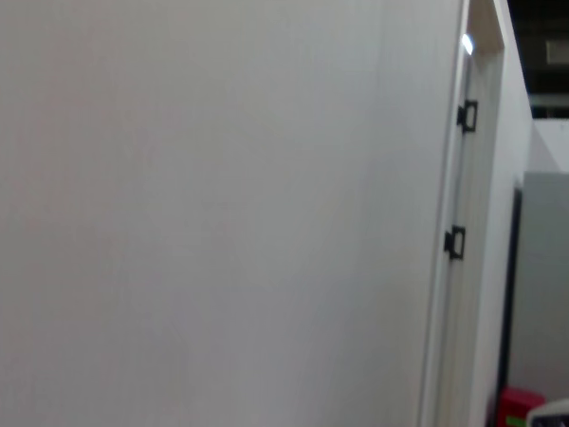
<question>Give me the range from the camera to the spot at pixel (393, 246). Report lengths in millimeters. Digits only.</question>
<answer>1039</answer>
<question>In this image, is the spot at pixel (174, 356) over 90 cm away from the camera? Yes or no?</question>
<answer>no</answer>
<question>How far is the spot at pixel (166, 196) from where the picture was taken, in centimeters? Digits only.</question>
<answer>45.2</answer>
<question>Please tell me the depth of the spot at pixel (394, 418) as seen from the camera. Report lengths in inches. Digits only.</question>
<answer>45.9</answer>
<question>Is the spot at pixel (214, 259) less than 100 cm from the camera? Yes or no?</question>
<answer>yes</answer>
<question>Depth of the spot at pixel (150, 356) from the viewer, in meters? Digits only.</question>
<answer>0.455</answer>
